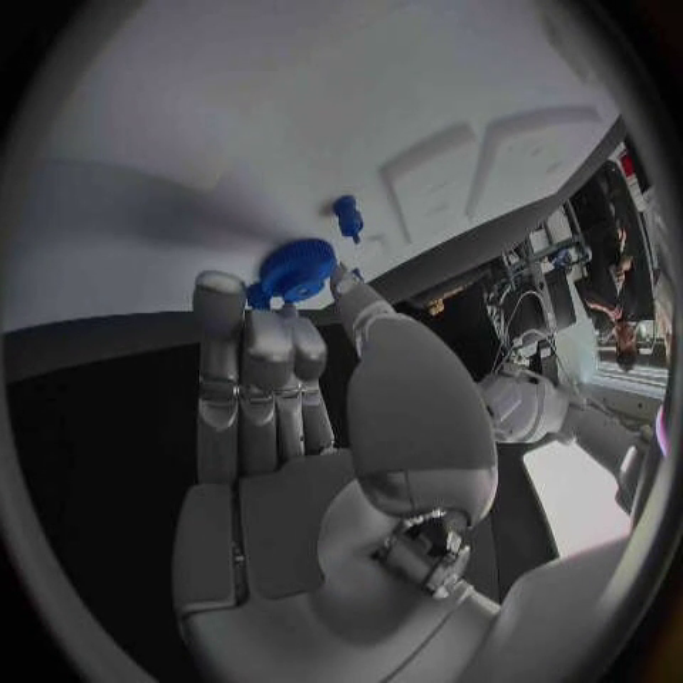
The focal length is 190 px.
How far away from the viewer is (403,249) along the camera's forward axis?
195mm

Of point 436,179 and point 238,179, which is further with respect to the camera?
point 436,179

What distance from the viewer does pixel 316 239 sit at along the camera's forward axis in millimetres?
121

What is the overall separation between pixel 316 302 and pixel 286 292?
141mm

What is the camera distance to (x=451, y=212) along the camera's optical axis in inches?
5.18

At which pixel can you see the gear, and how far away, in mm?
[296, 269], 123 mm

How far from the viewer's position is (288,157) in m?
0.061

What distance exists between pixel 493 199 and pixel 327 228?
160mm

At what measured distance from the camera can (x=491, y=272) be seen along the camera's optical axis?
1.116m

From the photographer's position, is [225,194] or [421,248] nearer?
[225,194]

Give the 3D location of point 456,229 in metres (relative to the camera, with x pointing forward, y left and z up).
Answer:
(0.175, -0.134, 0.100)

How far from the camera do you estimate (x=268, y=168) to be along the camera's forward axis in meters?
0.062

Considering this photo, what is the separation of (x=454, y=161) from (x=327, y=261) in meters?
0.094

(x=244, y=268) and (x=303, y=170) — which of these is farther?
(x=244, y=268)

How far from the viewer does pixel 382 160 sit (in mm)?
76

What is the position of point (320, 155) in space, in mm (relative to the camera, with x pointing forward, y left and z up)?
(66, 6, 62)

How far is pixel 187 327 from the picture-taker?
0.171 meters

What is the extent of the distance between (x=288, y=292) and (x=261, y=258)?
0.087 feet
